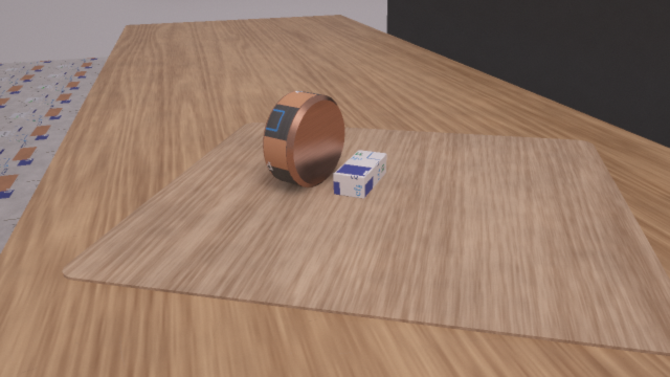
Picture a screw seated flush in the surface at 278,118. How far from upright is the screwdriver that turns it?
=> 50 deg
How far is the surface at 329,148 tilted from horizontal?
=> 90 deg
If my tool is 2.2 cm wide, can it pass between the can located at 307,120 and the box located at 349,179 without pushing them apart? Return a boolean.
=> false
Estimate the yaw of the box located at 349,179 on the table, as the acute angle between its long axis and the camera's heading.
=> 23 deg
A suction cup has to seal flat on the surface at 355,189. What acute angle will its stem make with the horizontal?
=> 0 deg
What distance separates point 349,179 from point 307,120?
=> 6.3 cm
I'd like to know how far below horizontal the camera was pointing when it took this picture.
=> 24 deg
